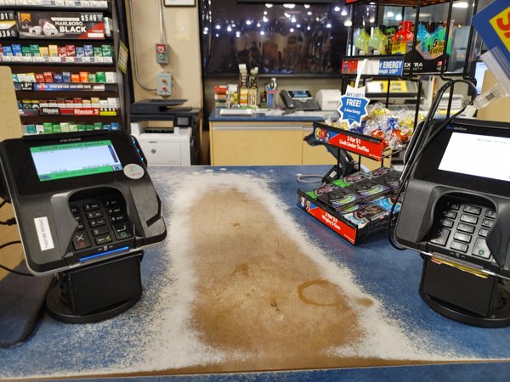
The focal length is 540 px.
gripper opening for the beverage bottle at column 402, row 38 ... 0.04 m
Distance (the beverage bottle at column 402, row 38, the snack package at column 367, row 216) ... 0.51 m
the snack package at column 367, row 216 estimated length ... 0.09 m
est. length of the beverage bottle at column 402, row 38 ... 0.09 m
more distant of the beverage bottle at column 402, row 38 / the snack package at column 367, row 216 ... the beverage bottle
